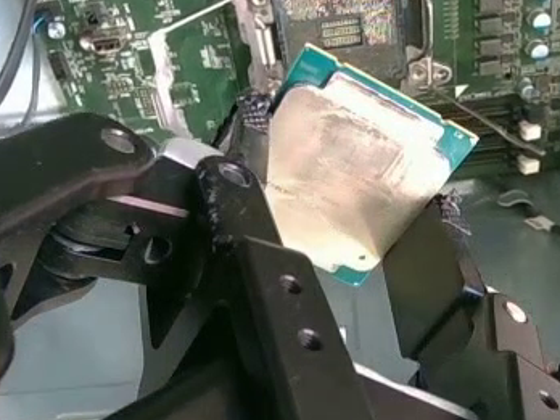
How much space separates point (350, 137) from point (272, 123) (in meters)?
0.017

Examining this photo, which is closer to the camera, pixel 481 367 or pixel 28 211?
pixel 28 211

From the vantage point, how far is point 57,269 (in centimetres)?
10.0

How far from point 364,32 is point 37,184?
23.9cm

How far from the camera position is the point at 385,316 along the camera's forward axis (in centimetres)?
27.5

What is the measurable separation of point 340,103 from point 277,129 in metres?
0.015

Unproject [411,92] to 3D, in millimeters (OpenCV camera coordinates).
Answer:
(65, -58, 316)

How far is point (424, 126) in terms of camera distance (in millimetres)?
139

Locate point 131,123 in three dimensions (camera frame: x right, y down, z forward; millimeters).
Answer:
(-77, -45, 336)

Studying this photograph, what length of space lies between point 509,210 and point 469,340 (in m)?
0.230

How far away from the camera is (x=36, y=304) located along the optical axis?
0.096 m

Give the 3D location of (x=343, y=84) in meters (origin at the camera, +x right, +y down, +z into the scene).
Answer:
(0.013, -0.026, 0.135)

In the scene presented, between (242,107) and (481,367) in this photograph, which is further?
(242,107)

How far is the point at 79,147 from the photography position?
97 mm

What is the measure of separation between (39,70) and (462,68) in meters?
0.214

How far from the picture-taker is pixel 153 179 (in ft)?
0.365

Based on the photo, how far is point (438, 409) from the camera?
0.089 metres

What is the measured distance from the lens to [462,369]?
108 millimetres

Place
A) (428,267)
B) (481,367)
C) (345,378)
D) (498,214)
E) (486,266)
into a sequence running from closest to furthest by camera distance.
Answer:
(345,378)
(481,367)
(428,267)
(486,266)
(498,214)

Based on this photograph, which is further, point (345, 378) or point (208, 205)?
point (208, 205)

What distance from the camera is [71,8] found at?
30.2 cm

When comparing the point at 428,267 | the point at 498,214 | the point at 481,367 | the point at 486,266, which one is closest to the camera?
the point at 481,367

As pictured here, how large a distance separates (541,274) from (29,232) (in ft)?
0.828
